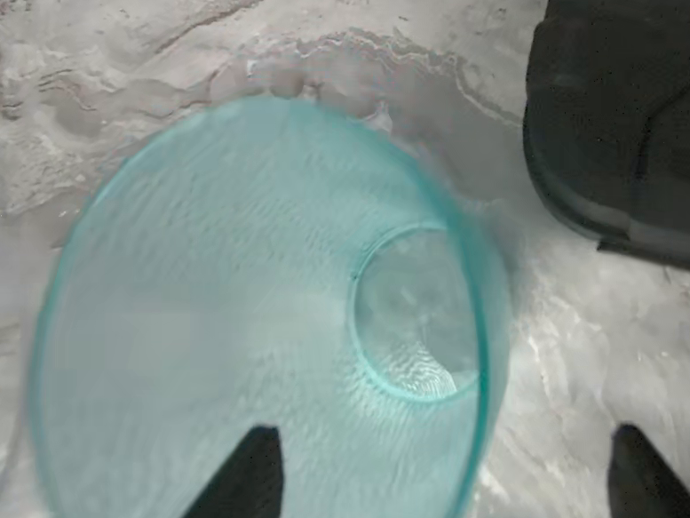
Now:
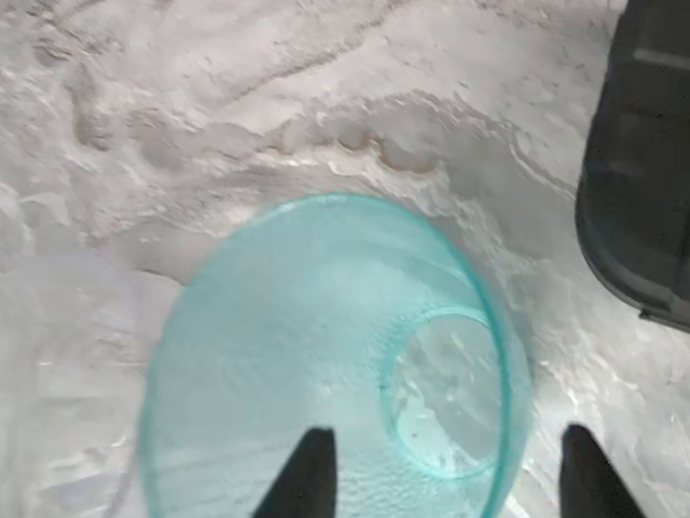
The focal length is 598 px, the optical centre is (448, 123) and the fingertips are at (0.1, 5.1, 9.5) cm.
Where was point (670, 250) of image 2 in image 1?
[626, 169]
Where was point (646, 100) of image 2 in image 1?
[593, 4]
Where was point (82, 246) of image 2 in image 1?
out of view
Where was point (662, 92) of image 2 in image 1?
out of view
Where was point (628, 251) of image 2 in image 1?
[580, 176]
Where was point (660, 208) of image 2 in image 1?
[611, 124]
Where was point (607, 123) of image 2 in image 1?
[550, 34]
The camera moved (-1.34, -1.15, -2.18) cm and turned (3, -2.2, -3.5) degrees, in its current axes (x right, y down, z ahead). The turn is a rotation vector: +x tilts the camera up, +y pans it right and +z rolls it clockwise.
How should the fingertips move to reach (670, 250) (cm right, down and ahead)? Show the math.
Same point in image 1: (626, 169)
Lens distortion: small, but non-square pixels can throw off triangulation
Depth by eye: about 15.8 cm
Right of the camera: about 5.9 cm
Down from the camera: about 3.1 cm
Offset = (right, down, depth) - fingertips = (5.9, 3.1, 15.8) - (0.1, 5.1, 9.5) = (5.8, -2.0, 6.3) cm
Between the fingers? no
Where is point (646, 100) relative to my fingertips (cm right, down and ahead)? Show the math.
Same point in image 1: (593, 4)
Lens distortion: small, but non-square pixels can throw off triangulation
Depth by eye: about 17.1 cm
Right of the camera = (x - centre x) * depth / focal length = (646 - 448) * 17.1 / 598 = 5.7 cm
Down from the camera = (y - centre y) * depth / focal length = (100 - 123) * 17.1 / 598 = -0.7 cm
Offset = (right, down, depth) - fingertips = (5.7, -0.7, 17.1) - (0.1, 5.1, 9.5) = (5.6, -5.8, 7.6) cm
Between the fingers? no
